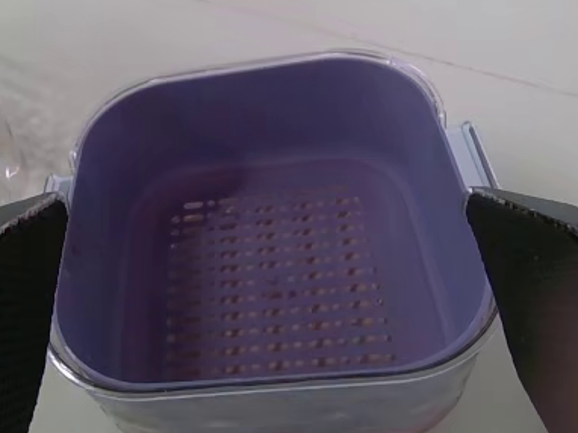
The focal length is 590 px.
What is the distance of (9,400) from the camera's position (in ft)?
0.226

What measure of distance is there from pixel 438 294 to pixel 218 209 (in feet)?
0.347

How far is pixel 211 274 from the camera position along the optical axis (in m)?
0.271

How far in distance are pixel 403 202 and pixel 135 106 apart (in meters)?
0.125

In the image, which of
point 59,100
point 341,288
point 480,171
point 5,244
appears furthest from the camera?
point 59,100

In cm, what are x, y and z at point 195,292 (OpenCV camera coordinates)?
(-4.2, 3.4, 26.7)

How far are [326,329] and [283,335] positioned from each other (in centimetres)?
1.8

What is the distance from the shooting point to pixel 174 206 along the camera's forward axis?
0.928ft

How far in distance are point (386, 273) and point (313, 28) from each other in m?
0.200

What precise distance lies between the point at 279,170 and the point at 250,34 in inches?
6.16

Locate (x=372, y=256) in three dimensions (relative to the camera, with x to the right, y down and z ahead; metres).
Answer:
(0.036, 0.017, 0.269)

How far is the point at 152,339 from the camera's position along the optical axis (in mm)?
253

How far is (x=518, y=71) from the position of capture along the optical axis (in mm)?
349

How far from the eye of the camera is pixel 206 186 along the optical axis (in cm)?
28.2

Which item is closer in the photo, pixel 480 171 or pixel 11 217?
pixel 11 217

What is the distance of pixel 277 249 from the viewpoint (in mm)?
277

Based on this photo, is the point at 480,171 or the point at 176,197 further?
the point at 176,197

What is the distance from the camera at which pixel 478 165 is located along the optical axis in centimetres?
20.5

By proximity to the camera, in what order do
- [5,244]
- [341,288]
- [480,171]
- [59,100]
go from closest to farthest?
[5,244] < [480,171] < [341,288] < [59,100]

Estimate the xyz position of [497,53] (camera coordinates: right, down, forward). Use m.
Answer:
(0.123, -0.097, 0.360)

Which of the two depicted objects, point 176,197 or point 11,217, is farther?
point 176,197

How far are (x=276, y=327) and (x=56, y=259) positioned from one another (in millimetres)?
172

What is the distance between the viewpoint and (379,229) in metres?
0.274
